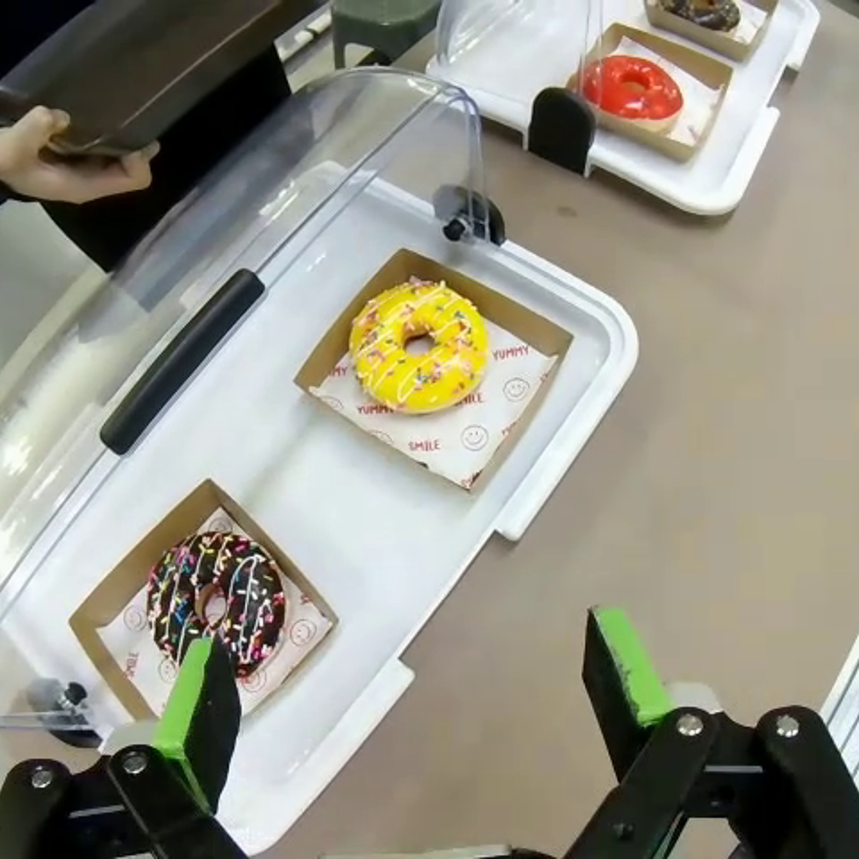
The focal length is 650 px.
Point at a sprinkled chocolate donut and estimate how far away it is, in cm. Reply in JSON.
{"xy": [228, 564], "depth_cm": 37.8}
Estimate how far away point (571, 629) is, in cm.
38.5
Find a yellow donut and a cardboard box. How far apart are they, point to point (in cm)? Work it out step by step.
Yellow donut: pixel (407, 383), depth ≈ 41.2 cm
Cardboard box: pixel (126, 580), depth ≈ 40.5 cm
Gap in the image plane ≈ 22.9 cm
Depth gap = 41.2 − 40.5 = 0.7 cm
Straight-line distance = √(gap in the image plane² + depth gap²) = √(22.9² + 0.7²) = 22.9 cm
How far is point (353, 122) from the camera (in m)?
0.31
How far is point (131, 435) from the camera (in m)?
0.25
